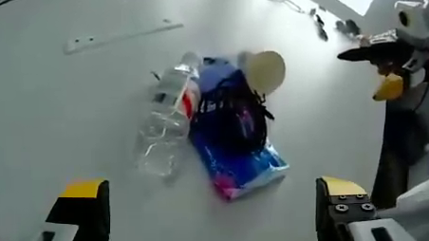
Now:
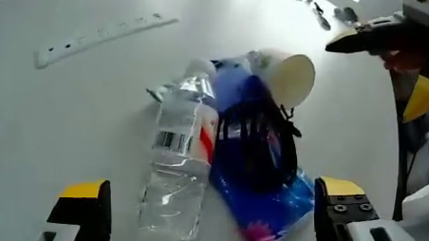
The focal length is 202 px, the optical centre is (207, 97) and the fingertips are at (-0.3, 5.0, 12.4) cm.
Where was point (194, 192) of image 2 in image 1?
[174, 143]
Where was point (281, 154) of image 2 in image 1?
[253, 130]
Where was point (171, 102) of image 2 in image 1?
[165, 76]
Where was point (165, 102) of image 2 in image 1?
[162, 78]
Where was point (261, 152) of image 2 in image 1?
[232, 122]
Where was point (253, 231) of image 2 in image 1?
[221, 180]
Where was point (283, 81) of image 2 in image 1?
[256, 72]
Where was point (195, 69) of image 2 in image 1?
[188, 58]
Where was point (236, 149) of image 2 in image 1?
[213, 120]
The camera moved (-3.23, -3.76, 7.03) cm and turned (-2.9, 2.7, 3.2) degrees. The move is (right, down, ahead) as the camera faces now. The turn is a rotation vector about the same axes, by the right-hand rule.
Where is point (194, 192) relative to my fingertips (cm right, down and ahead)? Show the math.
Match in image 1: (174, 143)
Lens distortion: too large to triangulate
Depth: about 14.0 cm
Right of the camera: about -1.0 cm
Down from the camera: about 7.1 cm
From the fingertips = (right, down, depth) - fingertips = (-1.0, 7.1, 14.0) - (-0.3, 5.0, 12.4) = (-0.7, 2.1, 1.6) cm
Between the fingers? no
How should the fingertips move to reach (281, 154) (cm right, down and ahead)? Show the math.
Match in image 1: (253, 130)
Lens distortion: too large to triangulate
Depth: about 22.5 cm
Right of the camera: about 8.9 cm
Down from the camera: about 6.8 cm
From the fingertips = (right, down, depth) - fingertips = (8.9, 6.8, 22.5) - (-0.3, 5.0, 12.4) = (9.2, 1.8, 10.1) cm
Between the fingers? no
